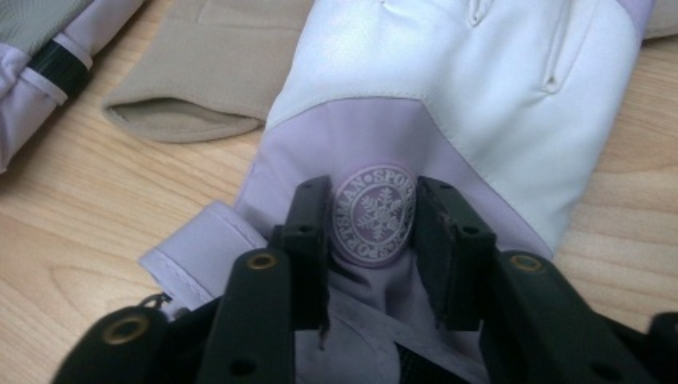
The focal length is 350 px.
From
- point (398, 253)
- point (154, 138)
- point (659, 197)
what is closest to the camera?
point (398, 253)

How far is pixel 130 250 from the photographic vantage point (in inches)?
5.30

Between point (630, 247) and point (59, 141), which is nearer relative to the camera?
point (630, 247)

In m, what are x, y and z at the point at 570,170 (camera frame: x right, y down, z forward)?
(0.071, -0.006, 0.106)

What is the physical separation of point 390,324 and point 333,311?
0.046ft

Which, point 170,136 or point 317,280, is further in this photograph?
point 170,136

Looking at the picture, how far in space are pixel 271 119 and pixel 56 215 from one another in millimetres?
113

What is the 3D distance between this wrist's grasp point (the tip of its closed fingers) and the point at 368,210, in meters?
0.022

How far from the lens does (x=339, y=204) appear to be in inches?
3.58

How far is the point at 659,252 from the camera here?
110mm

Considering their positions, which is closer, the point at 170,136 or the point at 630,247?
the point at 630,247

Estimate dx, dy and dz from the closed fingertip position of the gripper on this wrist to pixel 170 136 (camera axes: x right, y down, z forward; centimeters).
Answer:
(-8.1, -3.0, 3.6)

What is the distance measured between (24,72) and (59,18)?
0.094 ft

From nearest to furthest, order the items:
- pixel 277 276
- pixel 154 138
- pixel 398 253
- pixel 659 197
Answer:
pixel 277 276, pixel 398 253, pixel 659 197, pixel 154 138

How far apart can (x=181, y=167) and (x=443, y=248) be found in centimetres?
11.6

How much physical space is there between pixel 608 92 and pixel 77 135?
20.9 cm

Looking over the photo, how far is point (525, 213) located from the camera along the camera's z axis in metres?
0.098

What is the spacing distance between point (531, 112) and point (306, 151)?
69 mm

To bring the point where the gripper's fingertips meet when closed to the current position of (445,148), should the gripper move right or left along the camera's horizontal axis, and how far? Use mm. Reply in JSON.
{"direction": "right", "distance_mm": 19}

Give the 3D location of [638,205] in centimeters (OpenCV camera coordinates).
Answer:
(10.1, 0.5, 11.6)

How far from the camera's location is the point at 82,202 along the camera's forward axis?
14.6 centimetres

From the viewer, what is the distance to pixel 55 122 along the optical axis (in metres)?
0.165

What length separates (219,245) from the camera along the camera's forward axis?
9.0 cm

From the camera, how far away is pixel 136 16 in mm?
186

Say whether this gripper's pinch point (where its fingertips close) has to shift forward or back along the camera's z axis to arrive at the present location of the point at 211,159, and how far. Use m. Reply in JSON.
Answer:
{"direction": "forward", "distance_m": 0.033}

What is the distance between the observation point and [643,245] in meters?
0.111

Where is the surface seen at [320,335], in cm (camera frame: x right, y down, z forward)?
(-0.4, 3.3, 7.9)
